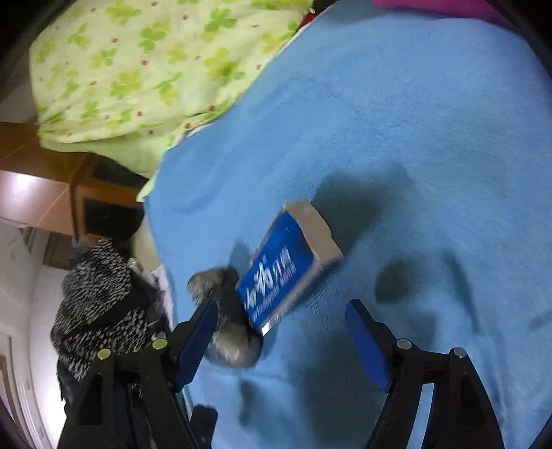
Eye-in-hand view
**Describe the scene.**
A small blue package with a pale end lies on a blue fabric surface, next to a dark bundle with light markings. A floral-patterned cloth item is at the upper left, near some brown wooden furniture. Black gripper fingers reach in from the bottom of the view.

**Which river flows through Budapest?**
The Danube flows through Budapest.

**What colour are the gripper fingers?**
The gripper fingers are black.

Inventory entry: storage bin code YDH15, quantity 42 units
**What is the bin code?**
YDH15

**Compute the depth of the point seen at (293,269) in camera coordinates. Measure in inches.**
5.2 inches

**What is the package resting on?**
It is resting on a blue fabric surface, like a bedsheet.

